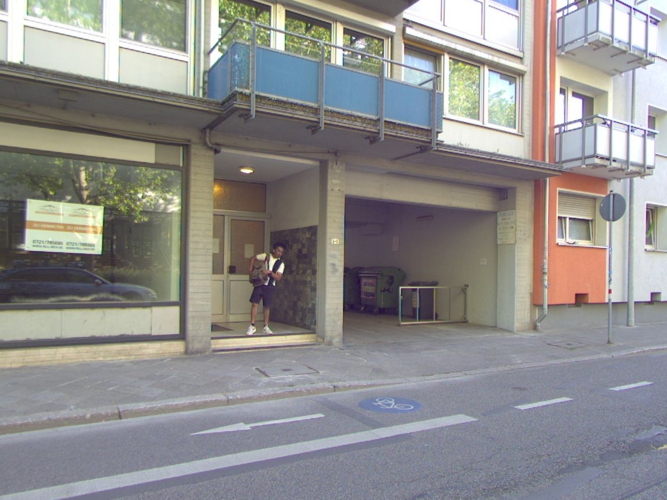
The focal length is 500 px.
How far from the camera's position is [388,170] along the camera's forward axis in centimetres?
1095

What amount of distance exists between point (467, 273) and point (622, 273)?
457cm

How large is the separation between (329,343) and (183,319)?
108 inches

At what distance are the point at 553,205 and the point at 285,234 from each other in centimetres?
675

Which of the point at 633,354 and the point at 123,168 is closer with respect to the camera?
the point at 123,168

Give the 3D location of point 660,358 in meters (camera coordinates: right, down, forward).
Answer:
(5.89, 1.88, 9.13)

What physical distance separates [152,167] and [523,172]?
27.1 feet

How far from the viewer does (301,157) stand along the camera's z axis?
9570 millimetres

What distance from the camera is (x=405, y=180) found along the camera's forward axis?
442 inches

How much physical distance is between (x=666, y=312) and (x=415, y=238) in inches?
322

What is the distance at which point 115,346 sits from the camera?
24.9 ft

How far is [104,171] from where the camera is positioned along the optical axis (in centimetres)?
853

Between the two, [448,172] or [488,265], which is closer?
[448,172]

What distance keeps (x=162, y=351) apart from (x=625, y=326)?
11560 millimetres

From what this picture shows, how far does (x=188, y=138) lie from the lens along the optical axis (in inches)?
321

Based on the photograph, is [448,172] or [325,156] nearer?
[325,156]

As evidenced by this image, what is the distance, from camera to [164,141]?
809cm

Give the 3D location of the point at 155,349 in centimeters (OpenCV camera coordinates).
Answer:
(-281, 151, 786)

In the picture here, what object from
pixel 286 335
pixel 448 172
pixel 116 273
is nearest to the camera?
pixel 286 335

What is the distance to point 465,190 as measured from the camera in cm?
1216

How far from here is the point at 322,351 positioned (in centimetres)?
859

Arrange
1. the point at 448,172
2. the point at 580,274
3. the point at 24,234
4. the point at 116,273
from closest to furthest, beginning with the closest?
1. the point at 24,234
2. the point at 448,172
3. the point at 580,274
4. the point at 116,273

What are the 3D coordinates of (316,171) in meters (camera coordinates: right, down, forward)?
(-0.34, -1.45, 9.71)
